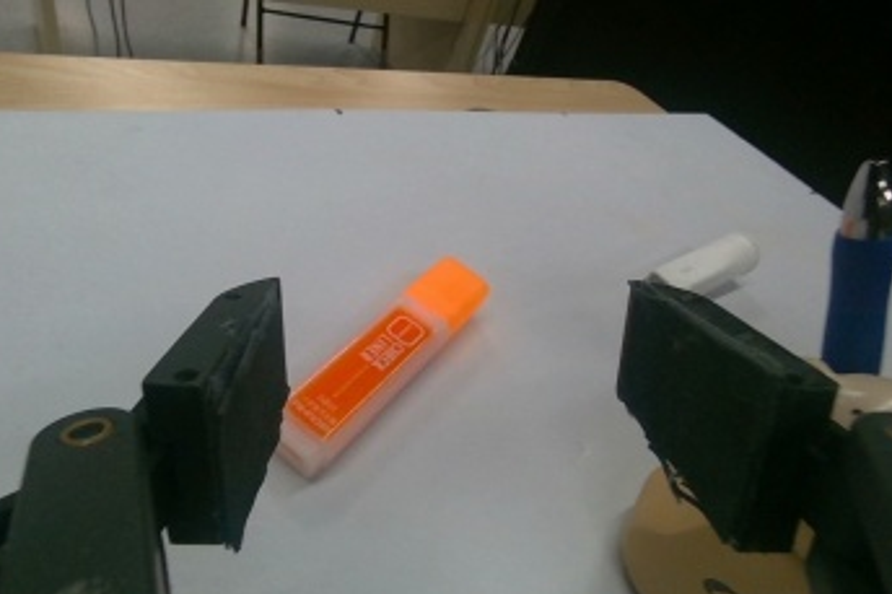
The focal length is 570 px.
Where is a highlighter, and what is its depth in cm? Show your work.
Pixel: (346, 395)
Edges: (354, 340), (400, 386)
Size in the image = sqrt((400 - 354)^2 + (386 - 340)^2) = 65 px
Real size ≈ 2.3 cm
Distance from the camera = focal length * real size / size in the image = 570 * 2.3 / 65 = 20.2 cm
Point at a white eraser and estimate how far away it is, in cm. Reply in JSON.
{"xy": [701, 271], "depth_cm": 29.7}
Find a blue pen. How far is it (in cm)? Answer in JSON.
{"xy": [867, 237], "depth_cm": 12.0}
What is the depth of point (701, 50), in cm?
106.8
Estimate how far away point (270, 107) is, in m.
0.38
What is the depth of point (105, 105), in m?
0.33
